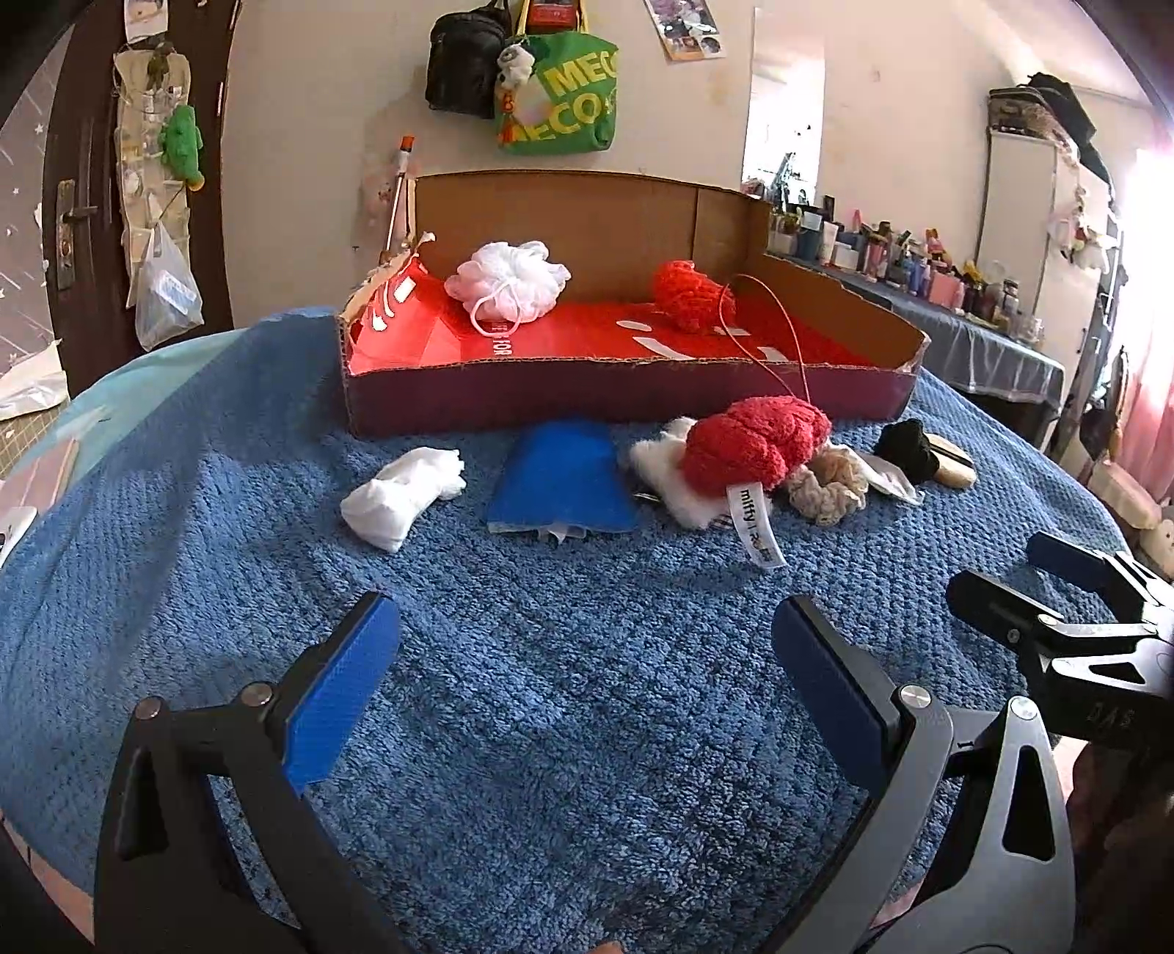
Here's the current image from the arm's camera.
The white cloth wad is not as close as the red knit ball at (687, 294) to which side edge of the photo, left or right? Right.
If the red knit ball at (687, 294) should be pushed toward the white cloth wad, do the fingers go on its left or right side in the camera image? Right.
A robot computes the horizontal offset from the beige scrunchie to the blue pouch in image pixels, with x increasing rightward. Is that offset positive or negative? Negative.
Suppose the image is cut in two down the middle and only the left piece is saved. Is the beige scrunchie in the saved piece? No.
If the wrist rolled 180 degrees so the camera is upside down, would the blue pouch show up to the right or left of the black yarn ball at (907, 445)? Right.
